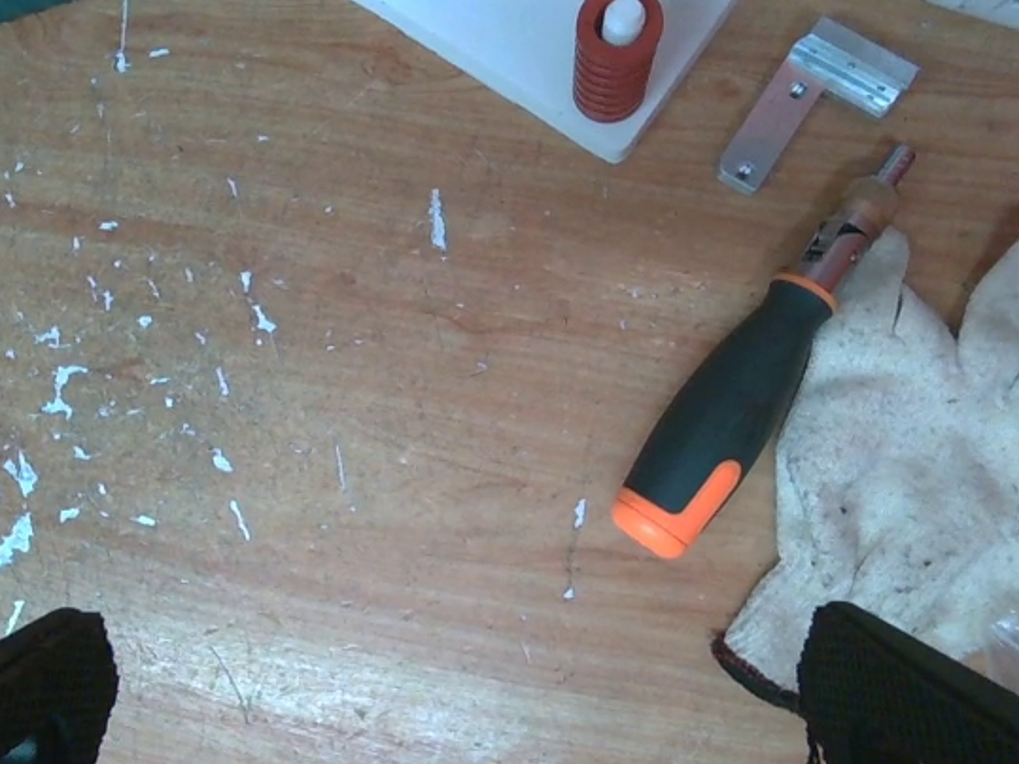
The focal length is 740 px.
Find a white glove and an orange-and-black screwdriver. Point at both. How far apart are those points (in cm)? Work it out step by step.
White glove: at (931, 428), depth ≈ 28.5 cm
Orange-and-black screwdriver: at (740, 409), depth ≈ 27.0 cm
Gap in the image plane ≈ 8.2 cm
Depth gap = 28.5 - 27.0 = 1.5 cm
Distance = sqrt(gap in the image plane^2 + depth gap^2) = sqrt(8.2^2 + 1.5^2) = 8.3 cm
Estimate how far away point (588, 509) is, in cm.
30.8
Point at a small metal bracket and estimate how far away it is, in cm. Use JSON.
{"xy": [808, 97], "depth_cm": 29.9}
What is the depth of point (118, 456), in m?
0.335
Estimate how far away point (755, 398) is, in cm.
27.1
